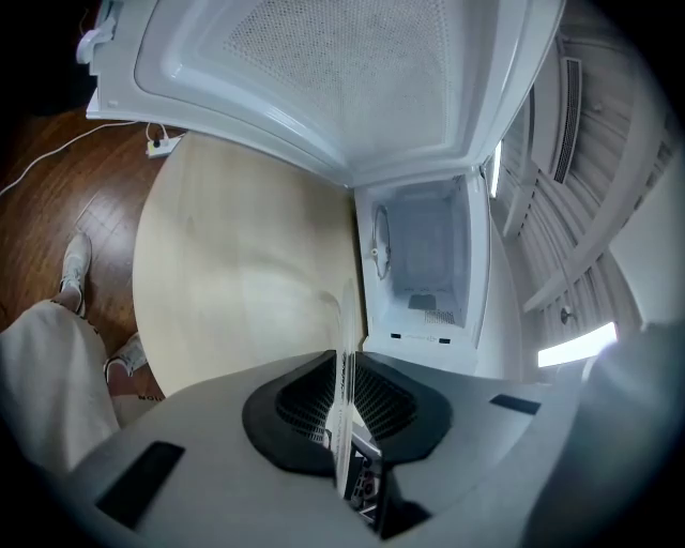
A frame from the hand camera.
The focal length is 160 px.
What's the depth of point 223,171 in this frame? approximately 4.5in
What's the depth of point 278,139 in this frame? approximately 5.0in
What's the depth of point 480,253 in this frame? approximately 8.8in
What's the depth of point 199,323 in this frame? approximately 4.1in
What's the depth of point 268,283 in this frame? approximately 6.5in
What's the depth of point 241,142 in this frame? approximately 4.6in
